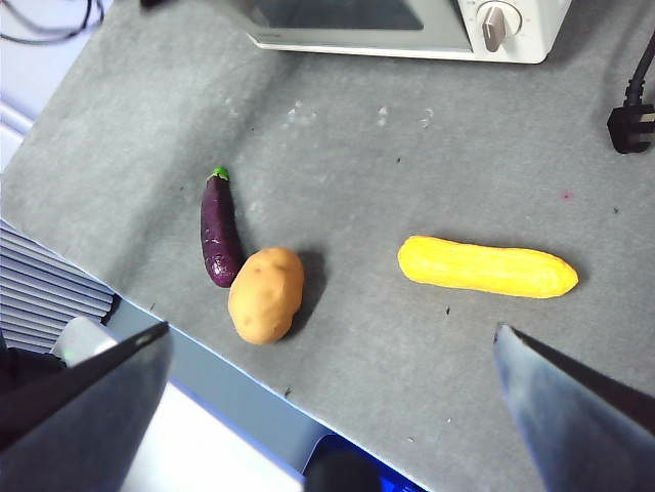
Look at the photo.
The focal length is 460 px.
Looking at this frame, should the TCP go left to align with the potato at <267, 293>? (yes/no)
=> Yes
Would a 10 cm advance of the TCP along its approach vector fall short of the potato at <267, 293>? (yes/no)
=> Yes
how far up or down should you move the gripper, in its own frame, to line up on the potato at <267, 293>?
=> Down 11.7 cm
